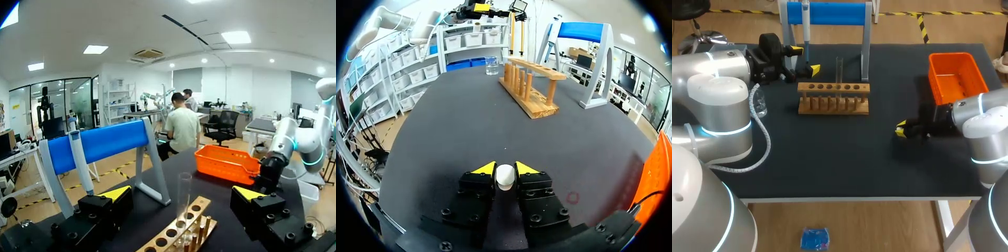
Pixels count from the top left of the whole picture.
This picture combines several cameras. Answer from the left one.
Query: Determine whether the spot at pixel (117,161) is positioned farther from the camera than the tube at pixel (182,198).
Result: yes
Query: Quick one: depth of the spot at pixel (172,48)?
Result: 356.2 cm
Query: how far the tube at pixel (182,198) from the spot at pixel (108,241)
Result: 25.5 cm
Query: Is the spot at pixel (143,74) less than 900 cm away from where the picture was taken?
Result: yes
